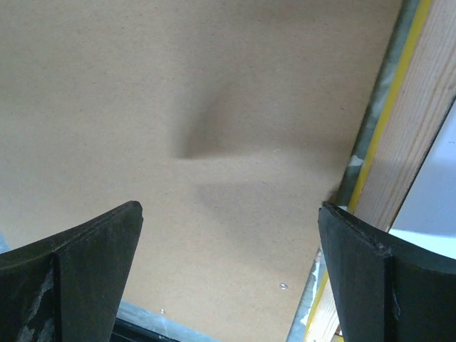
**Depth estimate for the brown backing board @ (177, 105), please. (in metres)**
~0.150 metres

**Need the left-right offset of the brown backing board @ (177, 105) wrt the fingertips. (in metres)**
0.026 metres to the left

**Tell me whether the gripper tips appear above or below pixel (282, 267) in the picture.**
above

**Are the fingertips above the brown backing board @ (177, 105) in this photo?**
no

